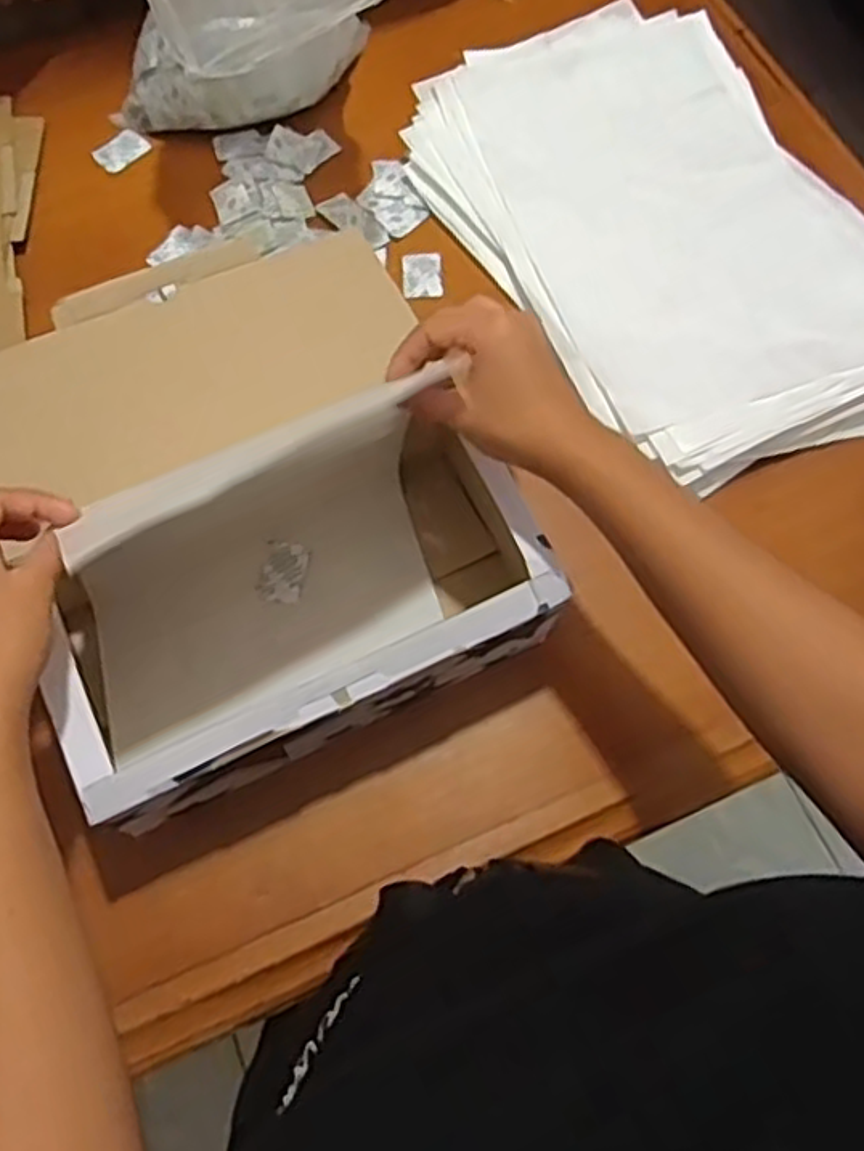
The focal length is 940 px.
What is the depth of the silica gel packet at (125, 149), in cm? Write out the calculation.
Edges: (101, 168), (143, 136)
Real size ≈ 4.4 cm
Size in the image = √((143 - 101)² + (168 - 136)²) = 53 px
Depth = focal length × real size / size in the image = 940 × 4.4 / 53 = 78.0 cm
